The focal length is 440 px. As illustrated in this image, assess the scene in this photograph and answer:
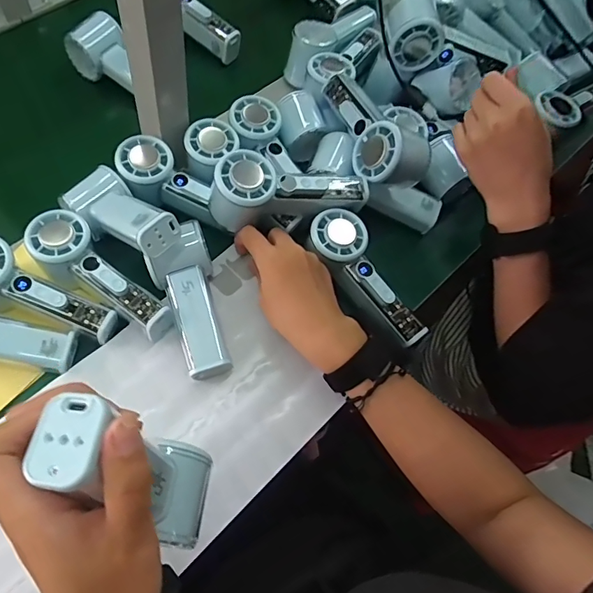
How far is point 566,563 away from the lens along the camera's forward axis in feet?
0.96

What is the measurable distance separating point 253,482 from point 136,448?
0.22m

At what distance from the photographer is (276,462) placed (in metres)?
0.38

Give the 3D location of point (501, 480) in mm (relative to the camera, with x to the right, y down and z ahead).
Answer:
(157, 145, 355)

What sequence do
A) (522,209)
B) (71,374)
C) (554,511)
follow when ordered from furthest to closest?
(522,209), (71,374), (554,511)

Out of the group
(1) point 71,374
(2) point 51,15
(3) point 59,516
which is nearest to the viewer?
(3) point 59,516

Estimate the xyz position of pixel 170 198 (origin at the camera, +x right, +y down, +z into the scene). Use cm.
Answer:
(-13.6, -10.3, 46.0)

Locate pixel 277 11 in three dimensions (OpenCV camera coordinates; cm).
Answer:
(-3.4, -43.3, 71.0)

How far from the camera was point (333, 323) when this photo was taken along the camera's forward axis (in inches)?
15.06

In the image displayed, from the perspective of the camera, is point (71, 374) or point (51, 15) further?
point (51, 15)

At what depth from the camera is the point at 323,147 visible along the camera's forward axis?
518mm

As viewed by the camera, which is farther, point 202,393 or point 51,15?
point 51,15

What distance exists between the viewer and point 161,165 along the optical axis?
44.6 cm

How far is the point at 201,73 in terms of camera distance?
2.055 ft

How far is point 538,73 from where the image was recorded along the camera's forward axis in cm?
62.0

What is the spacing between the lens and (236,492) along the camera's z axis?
361 millimetres

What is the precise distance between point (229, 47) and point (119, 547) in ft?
1.97

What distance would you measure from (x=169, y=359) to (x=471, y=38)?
521mm

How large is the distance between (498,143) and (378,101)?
0.776 feet

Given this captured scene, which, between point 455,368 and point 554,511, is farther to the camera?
point 455,368

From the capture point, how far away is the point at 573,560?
11.50 inches

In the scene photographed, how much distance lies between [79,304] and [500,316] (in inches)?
16.74

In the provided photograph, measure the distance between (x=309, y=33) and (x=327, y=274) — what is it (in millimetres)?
318
